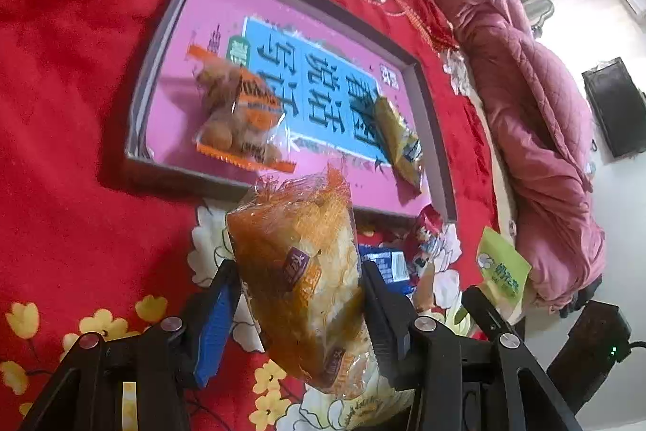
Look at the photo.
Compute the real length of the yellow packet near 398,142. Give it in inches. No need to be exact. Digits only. 4
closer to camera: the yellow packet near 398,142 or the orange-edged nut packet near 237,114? orange-edged nut packet
